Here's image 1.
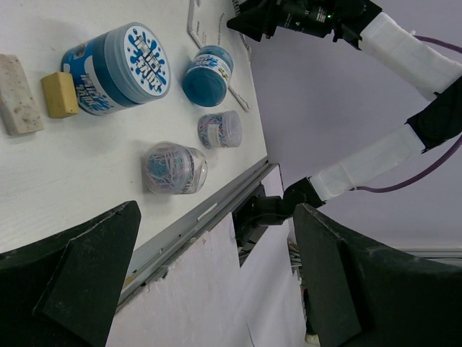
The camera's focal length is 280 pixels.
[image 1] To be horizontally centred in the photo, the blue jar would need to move right.
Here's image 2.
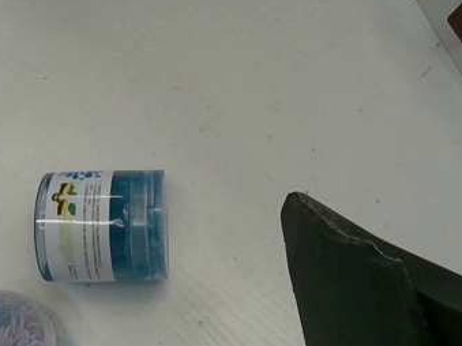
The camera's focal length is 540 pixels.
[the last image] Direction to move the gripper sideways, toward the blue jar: left.
